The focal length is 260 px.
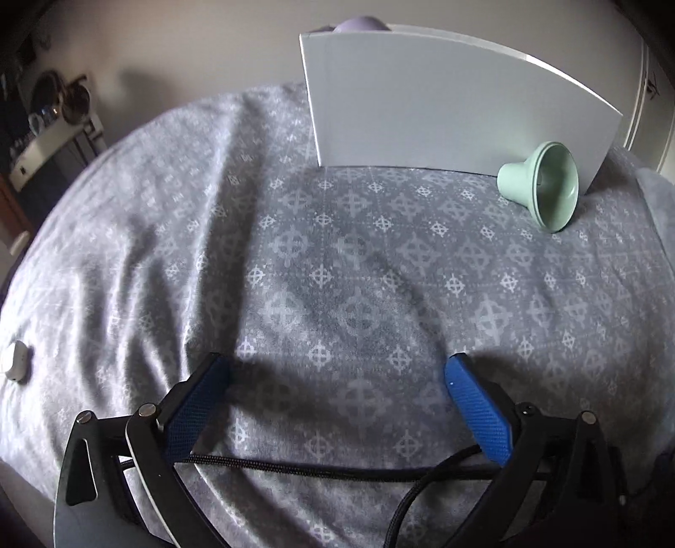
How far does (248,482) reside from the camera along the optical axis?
7.6 cm

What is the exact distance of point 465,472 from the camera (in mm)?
73

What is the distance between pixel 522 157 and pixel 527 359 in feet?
0.50

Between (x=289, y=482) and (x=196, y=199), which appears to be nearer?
(x=289, y=482)

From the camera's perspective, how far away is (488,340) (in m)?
0.10

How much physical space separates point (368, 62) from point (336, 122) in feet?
0.16

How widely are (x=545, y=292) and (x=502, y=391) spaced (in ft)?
0.27

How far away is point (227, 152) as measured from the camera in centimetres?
19.9

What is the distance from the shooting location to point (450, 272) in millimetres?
125

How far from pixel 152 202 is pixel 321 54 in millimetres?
176

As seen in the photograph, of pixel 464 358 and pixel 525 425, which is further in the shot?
pixel 464 358

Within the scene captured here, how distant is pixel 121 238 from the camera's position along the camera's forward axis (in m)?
0.15

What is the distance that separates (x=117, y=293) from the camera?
124mm

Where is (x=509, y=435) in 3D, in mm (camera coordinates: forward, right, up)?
(51, 49, -44)

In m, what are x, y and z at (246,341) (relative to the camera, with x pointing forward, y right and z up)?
(0.110, -0.039, -0.028)

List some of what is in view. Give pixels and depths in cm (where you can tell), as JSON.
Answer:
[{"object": "small white case", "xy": [16, 360]}, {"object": "white box", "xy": [443, 110], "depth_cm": 13.4}, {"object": "pale green funnel-shaped holder", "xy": [541, 185], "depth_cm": 14.3}]

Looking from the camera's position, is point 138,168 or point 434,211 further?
point 138,168

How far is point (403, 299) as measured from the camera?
11.9 centimetres
